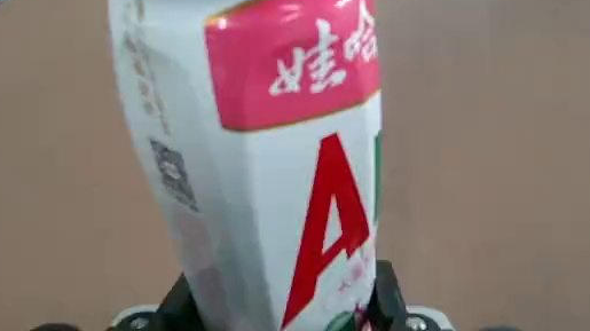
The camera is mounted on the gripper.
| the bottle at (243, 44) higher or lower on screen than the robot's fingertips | higher |
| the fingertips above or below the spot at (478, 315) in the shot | above |
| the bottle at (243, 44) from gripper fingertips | 111 millimeters |
